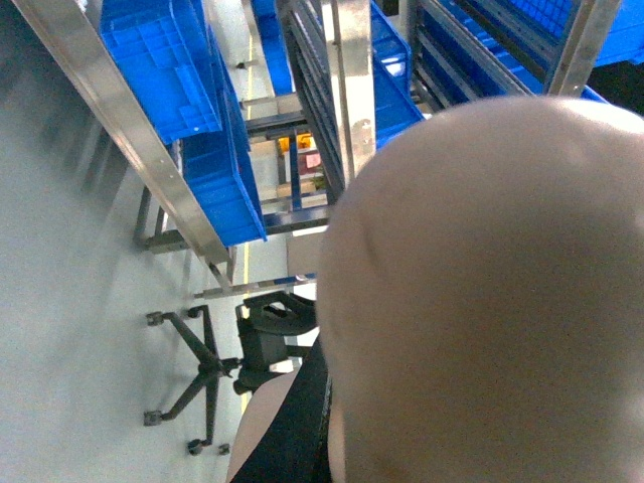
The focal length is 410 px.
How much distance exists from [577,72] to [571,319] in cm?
135.9

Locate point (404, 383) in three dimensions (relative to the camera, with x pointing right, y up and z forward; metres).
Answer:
(0.010, -0.019, 0.056)

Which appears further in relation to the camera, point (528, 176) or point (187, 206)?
point (187, 206)

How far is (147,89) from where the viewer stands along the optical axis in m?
0.98

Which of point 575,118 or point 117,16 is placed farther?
point 117,16

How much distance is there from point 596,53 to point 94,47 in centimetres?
124.1

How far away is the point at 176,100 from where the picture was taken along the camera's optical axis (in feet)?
3.35

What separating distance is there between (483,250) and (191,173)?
4.193 ft

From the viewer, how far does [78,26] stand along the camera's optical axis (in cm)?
80.5

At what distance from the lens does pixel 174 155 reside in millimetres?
1151

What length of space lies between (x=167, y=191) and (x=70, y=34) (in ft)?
1.46

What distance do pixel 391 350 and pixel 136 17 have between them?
1.07 meters

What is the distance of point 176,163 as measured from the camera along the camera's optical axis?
44.85 inches

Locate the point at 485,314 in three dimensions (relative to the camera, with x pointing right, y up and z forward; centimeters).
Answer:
(1.9, -0.8, 5.1)

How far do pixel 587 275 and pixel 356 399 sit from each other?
0.04m

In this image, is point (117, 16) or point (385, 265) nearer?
point (385, 265)

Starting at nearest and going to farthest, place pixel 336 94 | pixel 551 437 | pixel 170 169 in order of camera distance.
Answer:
pixel 551 437, pixel 336 94, pixel 170 169

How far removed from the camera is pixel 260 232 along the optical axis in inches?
56.43

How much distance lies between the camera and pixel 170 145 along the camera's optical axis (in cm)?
120.6

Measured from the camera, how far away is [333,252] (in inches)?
2.56

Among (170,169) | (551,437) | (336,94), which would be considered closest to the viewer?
(551,437)

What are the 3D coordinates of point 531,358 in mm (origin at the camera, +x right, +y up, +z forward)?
(25, -14, 50)

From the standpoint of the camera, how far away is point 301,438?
0.07 metres
